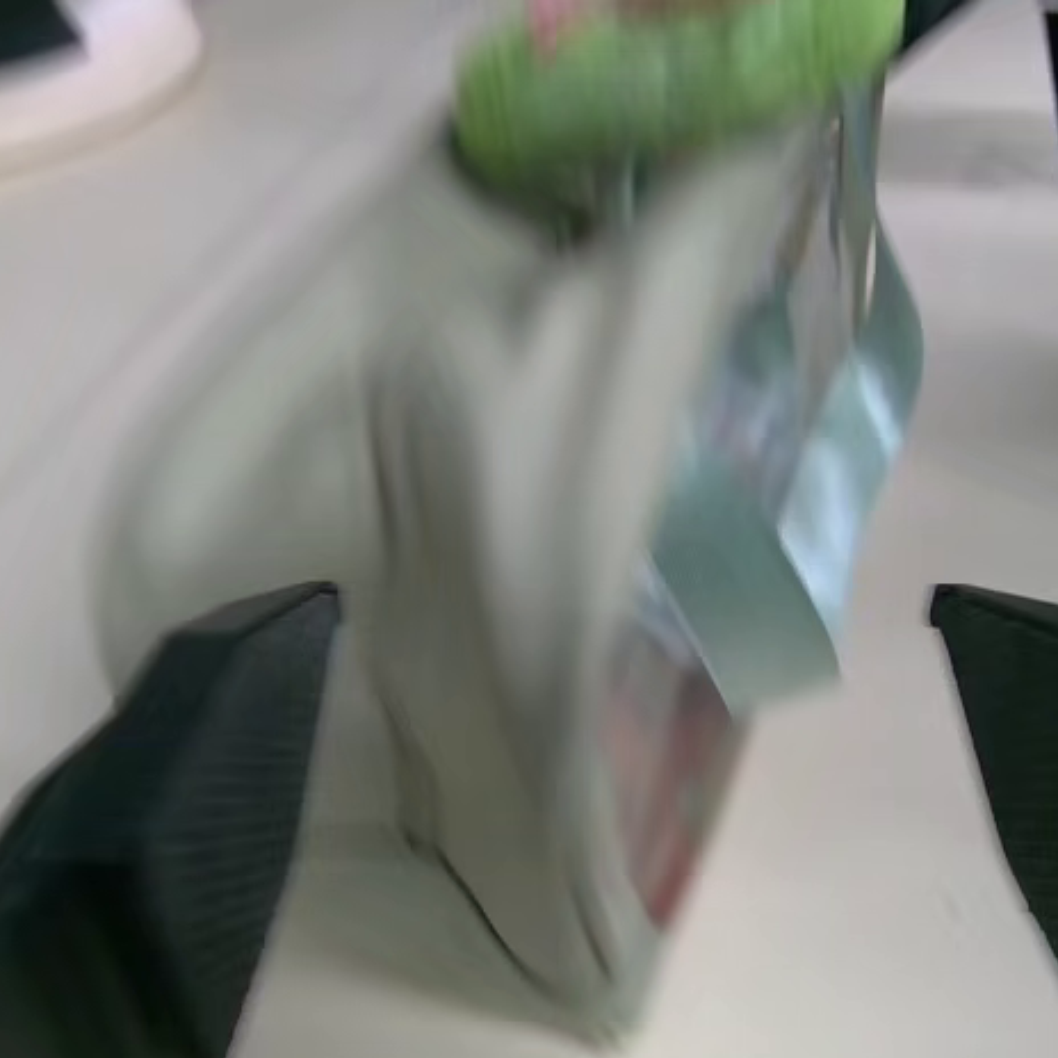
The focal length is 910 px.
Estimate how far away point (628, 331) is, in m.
0.109
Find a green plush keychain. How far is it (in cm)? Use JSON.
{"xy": [609, 85], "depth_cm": 13.7}
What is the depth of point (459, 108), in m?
0.147
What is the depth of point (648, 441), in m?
0.103
